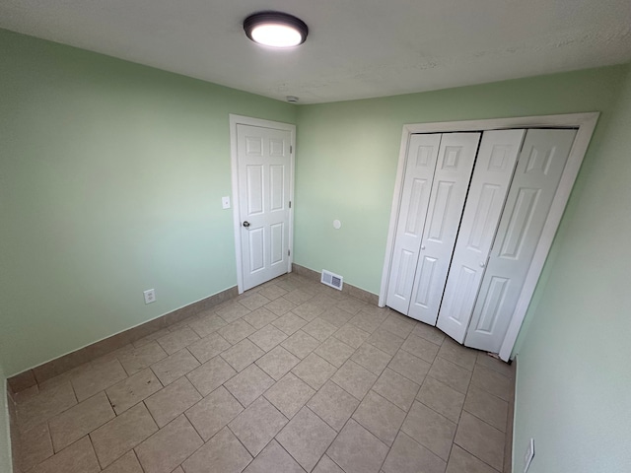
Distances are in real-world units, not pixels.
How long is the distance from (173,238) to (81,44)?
4.80 ft

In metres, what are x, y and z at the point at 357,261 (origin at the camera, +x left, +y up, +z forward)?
(-0.52, -0.31, 3.02)

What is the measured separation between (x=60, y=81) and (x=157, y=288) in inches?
65.5

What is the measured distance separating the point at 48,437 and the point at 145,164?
6.18 feet

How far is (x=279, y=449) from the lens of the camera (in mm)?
1469

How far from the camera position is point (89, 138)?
1712 millimetres

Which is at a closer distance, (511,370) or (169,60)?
(169,60)

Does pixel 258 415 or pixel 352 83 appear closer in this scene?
pixel 258 415

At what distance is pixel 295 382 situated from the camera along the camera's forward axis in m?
1.92

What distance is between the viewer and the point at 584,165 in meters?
1.65

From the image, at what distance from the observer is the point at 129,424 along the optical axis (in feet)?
5.11

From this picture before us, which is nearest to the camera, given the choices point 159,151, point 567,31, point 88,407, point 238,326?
point 567,31

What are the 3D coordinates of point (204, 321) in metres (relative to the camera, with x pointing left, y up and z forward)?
(1.16, -0.89, 2.56)

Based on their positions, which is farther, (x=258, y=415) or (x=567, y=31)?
(x=258, y=415)

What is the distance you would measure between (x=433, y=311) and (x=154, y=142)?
120 inches

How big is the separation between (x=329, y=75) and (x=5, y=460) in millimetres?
2844

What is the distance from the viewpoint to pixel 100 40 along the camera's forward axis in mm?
1451

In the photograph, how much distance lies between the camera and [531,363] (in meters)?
1.65

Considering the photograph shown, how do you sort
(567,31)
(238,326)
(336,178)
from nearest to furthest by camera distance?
(567,31) < (238,326) < (336,178)

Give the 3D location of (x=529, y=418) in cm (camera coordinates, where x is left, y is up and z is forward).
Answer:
(-118, -100, 134)

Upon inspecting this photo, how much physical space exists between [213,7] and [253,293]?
8.89ft

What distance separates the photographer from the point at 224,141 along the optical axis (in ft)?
8.12

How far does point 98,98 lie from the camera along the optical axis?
170 centimetres
